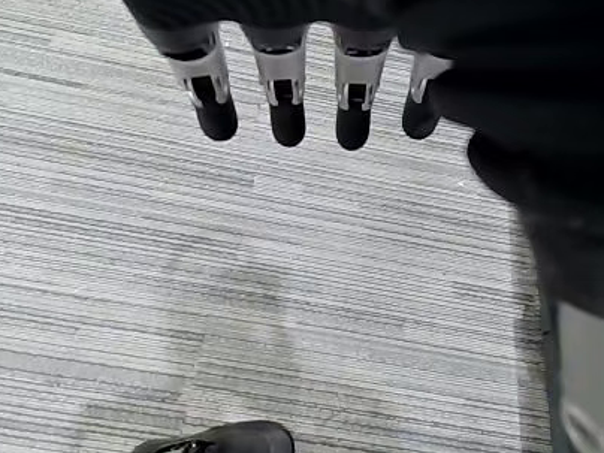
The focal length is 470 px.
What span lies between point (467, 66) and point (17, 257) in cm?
68.3

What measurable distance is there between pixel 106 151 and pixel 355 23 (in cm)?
66.5

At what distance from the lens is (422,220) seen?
681mm

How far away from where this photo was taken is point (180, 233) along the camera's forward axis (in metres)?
0.649

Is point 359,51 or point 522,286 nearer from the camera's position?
point 359,51

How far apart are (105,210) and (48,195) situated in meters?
0.076

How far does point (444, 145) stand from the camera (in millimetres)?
734

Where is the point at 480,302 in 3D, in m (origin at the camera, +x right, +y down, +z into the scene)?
(0.252, 0.108, 0.641)

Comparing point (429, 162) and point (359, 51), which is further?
point (429, 162)

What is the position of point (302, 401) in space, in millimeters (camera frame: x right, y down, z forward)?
(2, 213, 583)

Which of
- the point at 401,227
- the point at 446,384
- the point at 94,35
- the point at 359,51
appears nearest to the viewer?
the point at 359,51

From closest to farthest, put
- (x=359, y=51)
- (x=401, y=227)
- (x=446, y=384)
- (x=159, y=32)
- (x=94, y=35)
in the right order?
(x=159, y=32), (x=359, y=51), (x=446, y=384), (x=401, y=227), (x=94, y=35)

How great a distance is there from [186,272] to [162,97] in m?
0.282

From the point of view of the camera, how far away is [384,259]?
654 millimetres

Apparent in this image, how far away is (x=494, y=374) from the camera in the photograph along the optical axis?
60.7 centimetres

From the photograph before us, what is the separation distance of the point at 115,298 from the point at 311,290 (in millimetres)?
245

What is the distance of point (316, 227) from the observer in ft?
2.184

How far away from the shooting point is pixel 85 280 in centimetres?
62.1

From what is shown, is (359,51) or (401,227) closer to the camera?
(359,51)

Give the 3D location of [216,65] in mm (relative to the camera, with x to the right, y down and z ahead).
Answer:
(-28, -54, 156)

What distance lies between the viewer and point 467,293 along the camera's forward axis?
64.5 cm

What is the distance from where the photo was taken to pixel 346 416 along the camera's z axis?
1.903 feet
